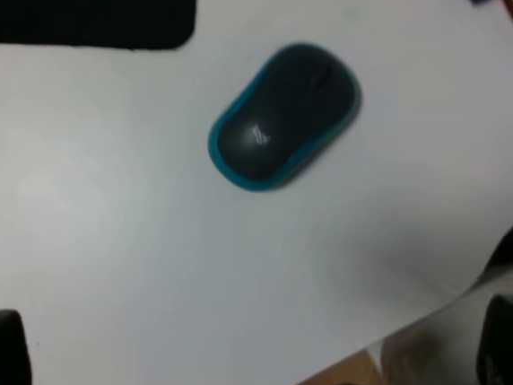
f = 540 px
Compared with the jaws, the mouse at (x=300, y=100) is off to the right.
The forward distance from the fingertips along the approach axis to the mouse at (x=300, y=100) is 20.5 cm.
